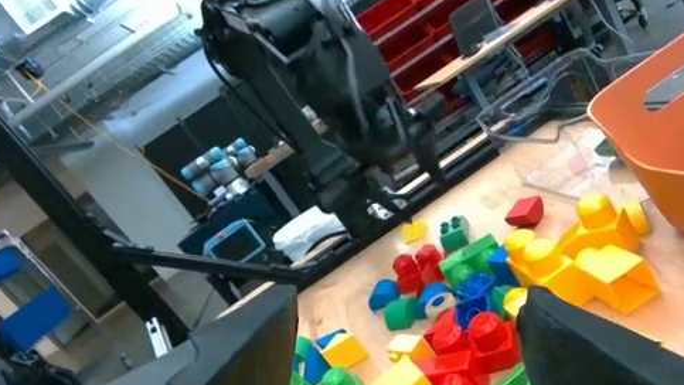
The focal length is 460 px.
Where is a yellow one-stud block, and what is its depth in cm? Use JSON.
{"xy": [613, 268], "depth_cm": 32.5}
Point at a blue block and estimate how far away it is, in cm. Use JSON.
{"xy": [506, 278], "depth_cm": 43.0}
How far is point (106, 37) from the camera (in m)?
3.730
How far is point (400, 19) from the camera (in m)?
3.517
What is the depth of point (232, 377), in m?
0.066
